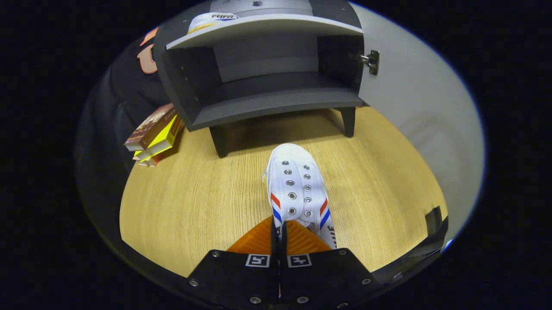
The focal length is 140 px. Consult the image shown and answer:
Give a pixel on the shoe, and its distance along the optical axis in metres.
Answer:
(296, 189), 0.150 metres

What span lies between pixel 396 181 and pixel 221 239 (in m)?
0.39

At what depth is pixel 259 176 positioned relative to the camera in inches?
11.09

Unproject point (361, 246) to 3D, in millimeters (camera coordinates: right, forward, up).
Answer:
(142, 170, -173)

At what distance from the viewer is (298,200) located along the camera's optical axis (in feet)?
0.47

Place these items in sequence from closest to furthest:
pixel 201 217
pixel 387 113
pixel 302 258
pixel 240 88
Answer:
pixel 302 258 < pixel 387 113 < pixel 201 217 < pixel 240 88

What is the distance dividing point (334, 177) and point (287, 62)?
0.45 meters

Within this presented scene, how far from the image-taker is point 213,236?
0.21 meters

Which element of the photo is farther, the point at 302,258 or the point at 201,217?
the point at 201,217

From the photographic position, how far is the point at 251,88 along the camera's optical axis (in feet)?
1.02

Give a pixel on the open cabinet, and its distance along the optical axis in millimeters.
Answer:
(263, 101), 253 millimeters

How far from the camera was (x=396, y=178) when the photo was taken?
0.24 m

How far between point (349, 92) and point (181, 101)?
0.36m

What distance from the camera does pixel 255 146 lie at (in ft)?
1.10

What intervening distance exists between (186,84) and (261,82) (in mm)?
213

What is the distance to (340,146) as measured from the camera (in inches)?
12.43

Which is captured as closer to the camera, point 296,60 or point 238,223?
point 238,223

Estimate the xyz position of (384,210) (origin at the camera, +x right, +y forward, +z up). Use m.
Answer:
(0.204, 0.202, -0.112)

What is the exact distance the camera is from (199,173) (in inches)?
11.83
